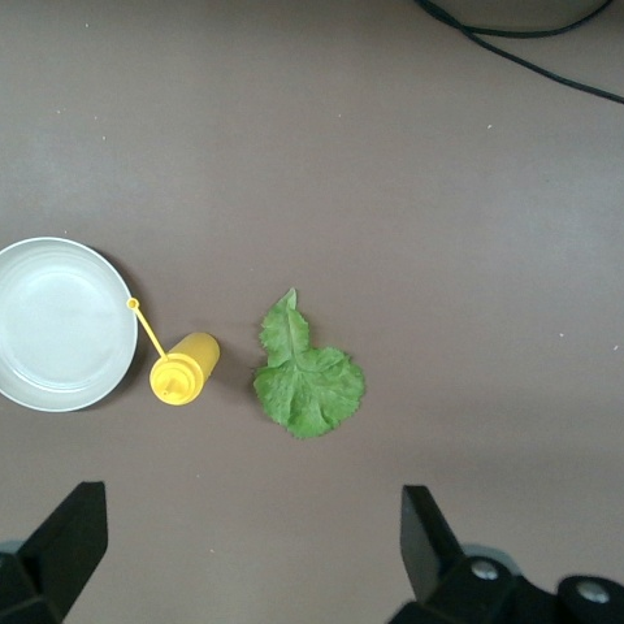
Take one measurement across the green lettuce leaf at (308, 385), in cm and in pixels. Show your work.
Physical size: about 13.6 cm
Edge pixels: (262, 330), (339, 422)
Size in pixels = sqrt((339 - 262)^2 + (422 - 330)^2) = 120 px
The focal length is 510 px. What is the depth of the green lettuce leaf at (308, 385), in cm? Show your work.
Distance from the camera = focal length * physical size / size in pixels = 510 * 13.6 / 120 = 57.8 cm
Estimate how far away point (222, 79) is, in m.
0.551
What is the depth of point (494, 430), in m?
0.577
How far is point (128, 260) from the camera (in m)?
0.572
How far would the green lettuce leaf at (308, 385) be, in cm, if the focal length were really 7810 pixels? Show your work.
Distance from the camera = focal length * physical size / size in pixels = 7810 * 13.6 / 120 = 885.1 cm
